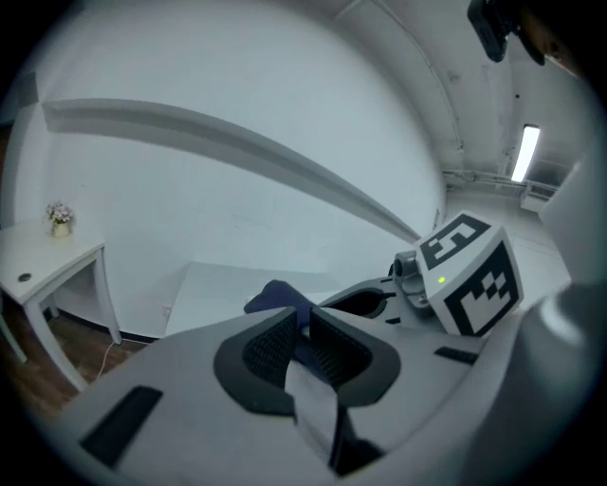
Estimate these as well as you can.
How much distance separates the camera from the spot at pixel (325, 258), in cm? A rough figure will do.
Around 118 centimetres.

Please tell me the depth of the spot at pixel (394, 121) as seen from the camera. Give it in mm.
Close to 1053 millimetres.

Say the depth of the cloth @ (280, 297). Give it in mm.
Looks like 153 millimetres.

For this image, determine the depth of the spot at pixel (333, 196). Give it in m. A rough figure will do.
Depth: 1.07 metres.

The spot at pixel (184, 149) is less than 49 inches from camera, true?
yep

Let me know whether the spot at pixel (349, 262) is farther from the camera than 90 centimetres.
yep

